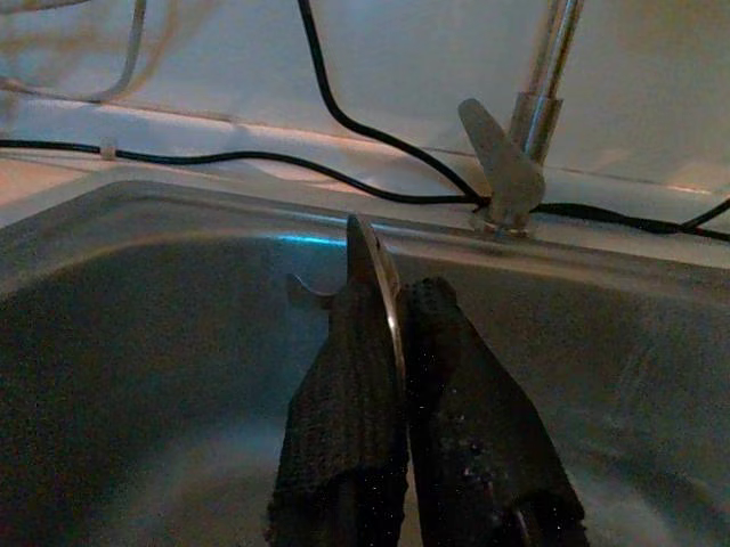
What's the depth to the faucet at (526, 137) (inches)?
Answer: 11.2
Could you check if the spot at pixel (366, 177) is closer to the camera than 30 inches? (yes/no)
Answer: Yes
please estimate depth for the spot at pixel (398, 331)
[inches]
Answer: 3.1
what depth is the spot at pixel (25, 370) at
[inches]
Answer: 7.9
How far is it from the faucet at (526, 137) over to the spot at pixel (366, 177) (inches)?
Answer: 4.6
